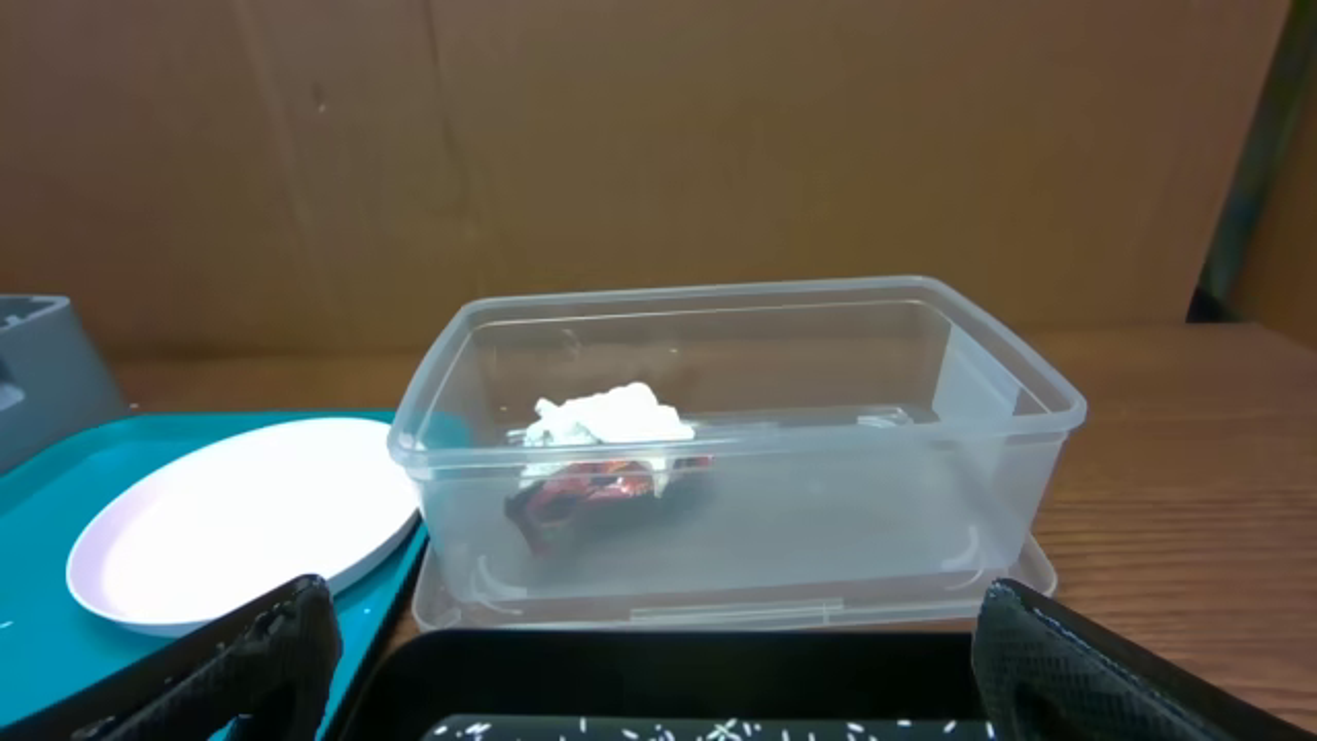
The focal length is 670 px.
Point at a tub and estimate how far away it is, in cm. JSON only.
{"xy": [988, 474], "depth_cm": 29.8}
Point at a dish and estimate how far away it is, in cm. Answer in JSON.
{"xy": [227, 523], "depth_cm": 39.5}
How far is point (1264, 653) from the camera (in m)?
0.292
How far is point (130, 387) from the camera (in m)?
0.590
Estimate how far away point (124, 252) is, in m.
0.597
